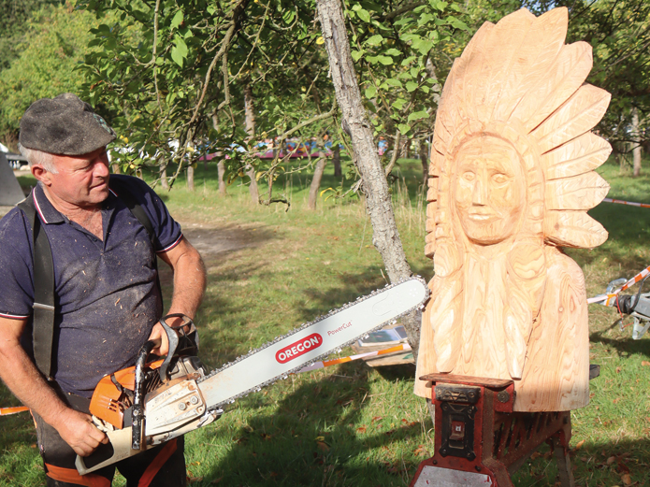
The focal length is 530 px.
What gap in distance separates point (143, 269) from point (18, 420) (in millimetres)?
2701

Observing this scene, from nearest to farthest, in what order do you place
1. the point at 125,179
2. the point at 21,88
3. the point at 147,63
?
the point at 125,179 < the point at 147,63 < the point at 21,88

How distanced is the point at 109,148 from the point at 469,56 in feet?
7.89

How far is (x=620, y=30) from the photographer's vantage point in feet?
20.6

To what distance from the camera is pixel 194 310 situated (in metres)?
2.49

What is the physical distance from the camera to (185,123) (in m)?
3.64

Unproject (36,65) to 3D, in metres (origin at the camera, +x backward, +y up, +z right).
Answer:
(-18.21, 6.07, -9.84)

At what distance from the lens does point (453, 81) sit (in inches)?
82.5

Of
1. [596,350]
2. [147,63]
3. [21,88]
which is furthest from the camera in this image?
[21,88]

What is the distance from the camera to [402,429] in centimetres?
379

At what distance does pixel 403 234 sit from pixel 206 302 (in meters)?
3.80

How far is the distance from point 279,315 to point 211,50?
326cm

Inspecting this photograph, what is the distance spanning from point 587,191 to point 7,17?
38.8 metres

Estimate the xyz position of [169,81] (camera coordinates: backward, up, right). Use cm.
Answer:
(-370, 112, -108)

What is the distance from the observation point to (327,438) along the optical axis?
12.2ft

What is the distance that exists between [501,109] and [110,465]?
7.31ft

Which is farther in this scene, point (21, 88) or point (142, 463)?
point (21, 88)

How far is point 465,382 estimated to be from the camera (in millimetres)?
1809

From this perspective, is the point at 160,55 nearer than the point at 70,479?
No

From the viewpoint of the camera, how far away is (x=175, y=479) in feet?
8.16

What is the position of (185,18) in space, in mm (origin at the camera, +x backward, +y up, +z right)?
(-3594, 1518, -938)

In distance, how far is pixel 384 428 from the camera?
3828mm

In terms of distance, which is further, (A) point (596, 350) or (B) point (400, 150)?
(A) point (596, 350)
